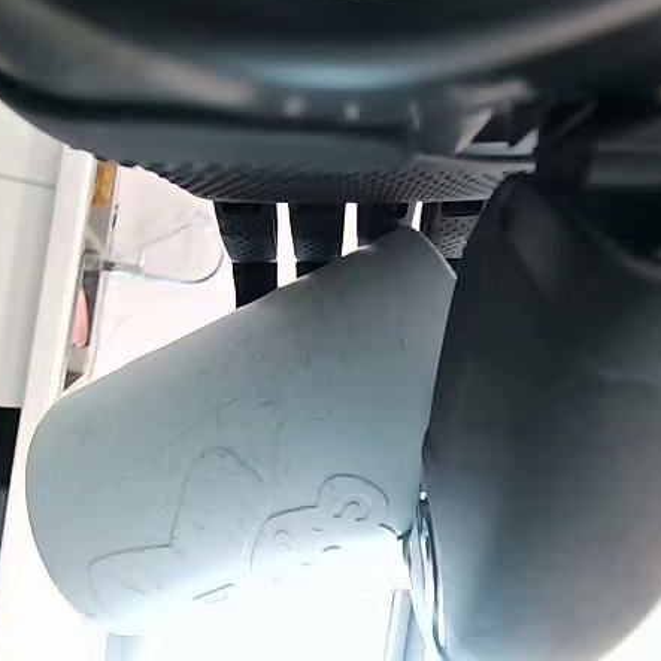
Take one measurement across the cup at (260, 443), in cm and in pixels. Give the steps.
True span ≈ 5.1 cm
Edges: (203, 327), (315, 554)
Apparent span = √((315 − 203)² + (554 − 327)²) = 253 px
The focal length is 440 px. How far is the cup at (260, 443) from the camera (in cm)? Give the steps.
Distance from the camera = focal length × true span ÷ apparent span = 440 × 5.1 ÷ 253 = 8.9 cm
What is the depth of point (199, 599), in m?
0.086
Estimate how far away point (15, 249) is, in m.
0.799
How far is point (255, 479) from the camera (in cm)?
8.1
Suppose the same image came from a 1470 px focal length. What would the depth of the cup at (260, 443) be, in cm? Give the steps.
Distance from the camera = focal length × true span ÷ apparent span = 1470 × 5.1 ÷ 253 = 29.6 cm
